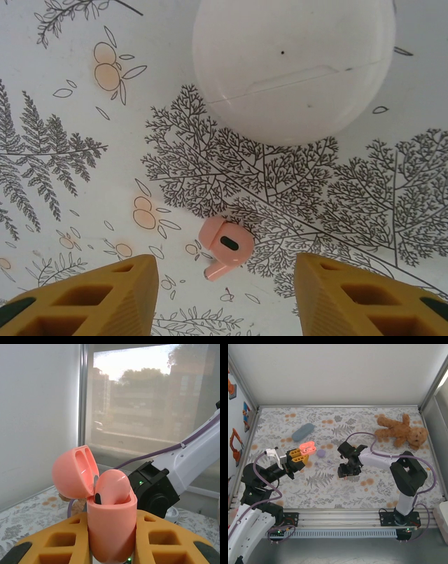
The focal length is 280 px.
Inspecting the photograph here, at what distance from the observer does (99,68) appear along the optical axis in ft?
0.32

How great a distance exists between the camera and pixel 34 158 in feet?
0.41

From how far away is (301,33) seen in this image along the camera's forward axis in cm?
6.2

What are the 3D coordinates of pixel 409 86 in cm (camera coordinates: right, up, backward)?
(5.2, 2.3, -7.7)

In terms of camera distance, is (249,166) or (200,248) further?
(200,248)

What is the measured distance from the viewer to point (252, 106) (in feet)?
0.23

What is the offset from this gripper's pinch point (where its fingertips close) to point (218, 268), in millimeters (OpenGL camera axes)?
(-3, -7, -19)

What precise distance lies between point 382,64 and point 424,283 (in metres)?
0.08

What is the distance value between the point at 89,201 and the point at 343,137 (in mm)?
109

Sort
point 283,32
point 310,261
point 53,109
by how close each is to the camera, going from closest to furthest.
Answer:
point 283,32 < point 310,261 < point 53,109

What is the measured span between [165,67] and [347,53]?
2.27 inches

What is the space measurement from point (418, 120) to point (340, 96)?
0.03 m

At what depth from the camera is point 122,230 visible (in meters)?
0.13

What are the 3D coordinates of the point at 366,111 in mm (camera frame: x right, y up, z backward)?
(42, 17, -82)

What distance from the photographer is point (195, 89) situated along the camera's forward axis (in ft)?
0.30

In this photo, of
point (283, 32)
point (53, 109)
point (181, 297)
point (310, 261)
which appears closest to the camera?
point (283, 32)

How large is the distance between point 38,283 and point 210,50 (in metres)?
0.17

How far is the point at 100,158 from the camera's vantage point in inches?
4.49

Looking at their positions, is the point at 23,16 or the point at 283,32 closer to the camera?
the point at 283,32

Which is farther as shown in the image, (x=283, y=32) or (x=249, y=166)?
(x=249, y=166)

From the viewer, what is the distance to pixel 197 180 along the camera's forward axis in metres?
0.11

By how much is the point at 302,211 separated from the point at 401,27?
63 millimetres

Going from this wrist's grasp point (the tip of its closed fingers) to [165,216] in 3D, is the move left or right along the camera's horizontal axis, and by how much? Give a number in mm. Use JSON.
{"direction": "left", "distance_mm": 26}

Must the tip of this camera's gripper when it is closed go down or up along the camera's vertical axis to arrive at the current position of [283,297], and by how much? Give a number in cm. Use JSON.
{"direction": "down", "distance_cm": 2.2}

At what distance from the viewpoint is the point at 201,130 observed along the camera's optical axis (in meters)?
0.10

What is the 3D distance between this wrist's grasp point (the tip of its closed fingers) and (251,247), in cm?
1.3

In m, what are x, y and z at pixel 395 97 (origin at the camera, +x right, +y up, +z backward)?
(0.049, 0.020, -0.079)
